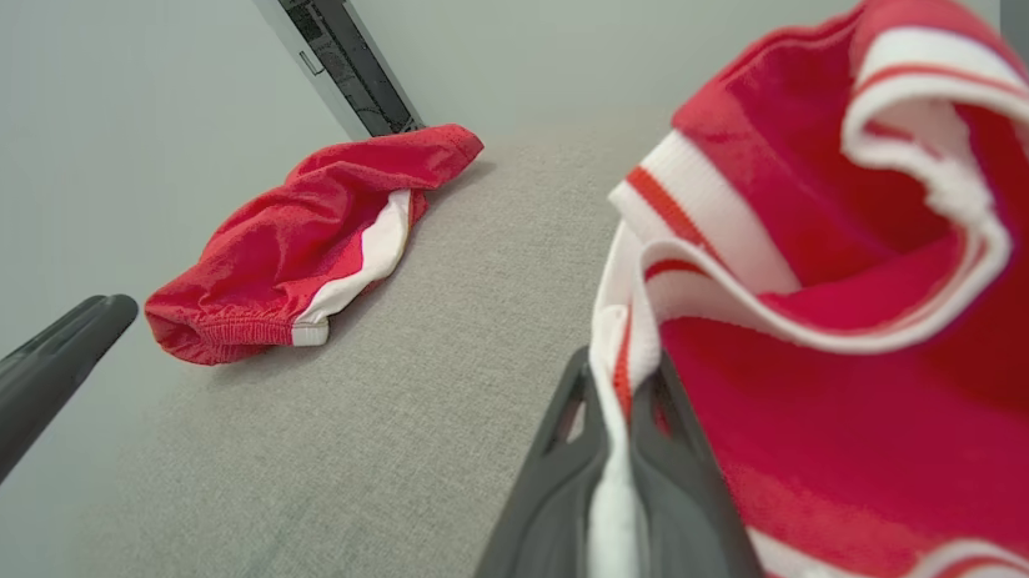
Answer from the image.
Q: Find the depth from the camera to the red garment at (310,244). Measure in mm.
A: 450 mm
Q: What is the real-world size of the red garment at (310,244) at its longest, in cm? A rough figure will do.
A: 24 cm
